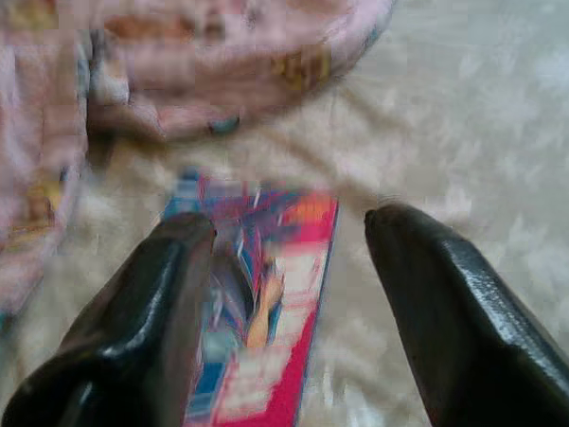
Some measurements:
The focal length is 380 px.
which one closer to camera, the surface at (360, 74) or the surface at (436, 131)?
The surface at (436, 131)
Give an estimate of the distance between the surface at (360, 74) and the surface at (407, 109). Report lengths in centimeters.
Around 7.7 centimeters
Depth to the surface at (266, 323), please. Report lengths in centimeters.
Around 25.7 centimeters
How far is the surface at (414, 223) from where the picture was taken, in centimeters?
Around 8.1 centimeters
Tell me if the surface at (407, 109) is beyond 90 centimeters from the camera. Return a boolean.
False
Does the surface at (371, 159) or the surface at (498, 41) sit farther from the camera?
The surface at (498, 41)
